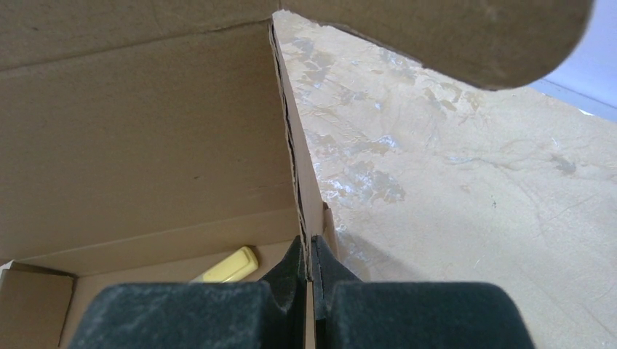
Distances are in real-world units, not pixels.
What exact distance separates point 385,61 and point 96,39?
1.097 feet

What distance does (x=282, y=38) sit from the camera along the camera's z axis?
16.26 inches

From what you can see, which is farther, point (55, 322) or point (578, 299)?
point (55, 322)

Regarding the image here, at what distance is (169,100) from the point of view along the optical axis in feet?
0.369

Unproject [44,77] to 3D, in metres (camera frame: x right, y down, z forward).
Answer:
(-0.086, -0.032, 0.099)

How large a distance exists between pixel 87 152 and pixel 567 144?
0.379 metres

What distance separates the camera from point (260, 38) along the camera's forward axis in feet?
0.307

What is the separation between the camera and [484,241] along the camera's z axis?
0.885 ft

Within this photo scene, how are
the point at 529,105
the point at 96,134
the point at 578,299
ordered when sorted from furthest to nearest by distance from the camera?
the point at 529,105 > the point at 578,299 > the point at 96,134

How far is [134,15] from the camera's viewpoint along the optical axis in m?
0.083

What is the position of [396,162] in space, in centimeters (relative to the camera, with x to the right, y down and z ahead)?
(8.2, -1.6, 31.3)

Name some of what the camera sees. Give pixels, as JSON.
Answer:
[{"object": "thin side wall", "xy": [311, 207]}]

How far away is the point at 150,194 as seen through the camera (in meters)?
0.175

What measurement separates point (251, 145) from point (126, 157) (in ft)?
0.186

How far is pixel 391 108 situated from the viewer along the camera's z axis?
0.342 metres

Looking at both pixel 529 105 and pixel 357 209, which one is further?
pixel 529 105

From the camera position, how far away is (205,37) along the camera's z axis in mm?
91
